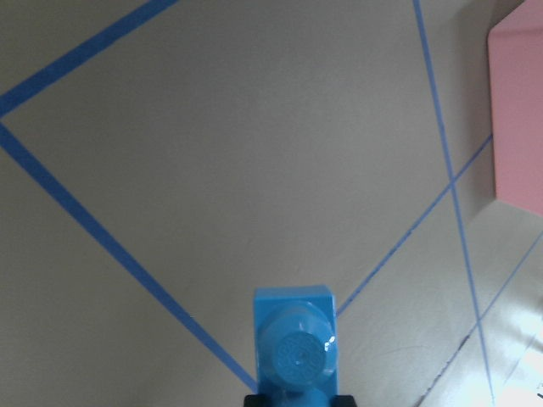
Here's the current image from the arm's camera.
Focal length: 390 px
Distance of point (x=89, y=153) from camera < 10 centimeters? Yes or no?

no

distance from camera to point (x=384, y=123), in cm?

45.0 centimeters

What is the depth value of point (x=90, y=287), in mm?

297 millimeters

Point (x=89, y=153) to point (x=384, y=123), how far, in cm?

31.6 centimeters

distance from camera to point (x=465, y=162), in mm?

588 millimeters

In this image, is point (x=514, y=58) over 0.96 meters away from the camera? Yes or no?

no

